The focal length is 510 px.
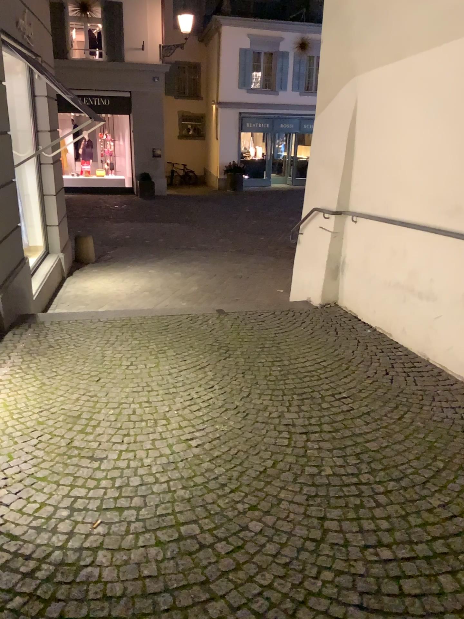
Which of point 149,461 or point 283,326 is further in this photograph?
point 283,326

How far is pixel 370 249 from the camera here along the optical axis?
4117 mm

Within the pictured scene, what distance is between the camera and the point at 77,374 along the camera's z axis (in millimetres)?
3152

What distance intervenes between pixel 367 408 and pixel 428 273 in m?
1.10

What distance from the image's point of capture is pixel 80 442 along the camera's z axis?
236 centimetres

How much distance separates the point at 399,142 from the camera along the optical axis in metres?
3.63

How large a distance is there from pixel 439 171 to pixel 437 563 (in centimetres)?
232

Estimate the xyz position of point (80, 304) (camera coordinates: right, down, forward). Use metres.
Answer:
(-1.36, 0.02, 4.60)

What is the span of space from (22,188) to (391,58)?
3.29 meters

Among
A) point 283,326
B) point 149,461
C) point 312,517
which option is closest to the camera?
point 312,517

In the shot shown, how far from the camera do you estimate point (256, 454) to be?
91.7 inches

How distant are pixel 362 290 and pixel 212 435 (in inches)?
89.0

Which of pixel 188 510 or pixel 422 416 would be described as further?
pixel 422 416

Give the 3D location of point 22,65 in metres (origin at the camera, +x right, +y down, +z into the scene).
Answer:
(-1.87, -2.12, 4.57)

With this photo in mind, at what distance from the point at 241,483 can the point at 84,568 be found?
0.70m

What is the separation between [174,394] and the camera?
9.61 ft

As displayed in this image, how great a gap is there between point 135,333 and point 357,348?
65.8 inches

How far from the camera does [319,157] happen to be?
487cm

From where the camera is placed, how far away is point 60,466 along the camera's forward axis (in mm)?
2162

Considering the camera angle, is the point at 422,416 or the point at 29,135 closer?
the point at 422,416

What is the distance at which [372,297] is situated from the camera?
4105mm

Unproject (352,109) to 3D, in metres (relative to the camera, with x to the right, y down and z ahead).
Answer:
(1.03, -1.63, 4.31)

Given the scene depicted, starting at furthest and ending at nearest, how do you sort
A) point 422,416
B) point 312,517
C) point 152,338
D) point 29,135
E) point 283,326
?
point 29,135, point 283,326, point 152,338, point 422,416, point 312,517
